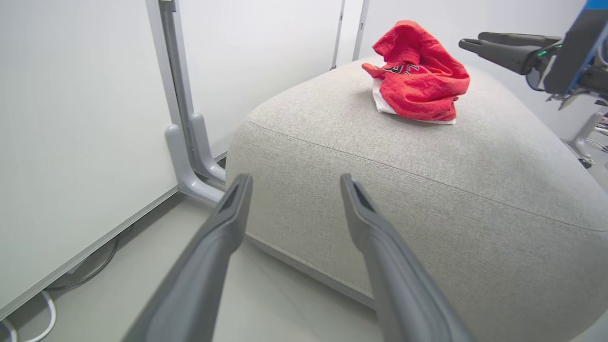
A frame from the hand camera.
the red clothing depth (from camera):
0.304 metres.
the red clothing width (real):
0.150 metres.
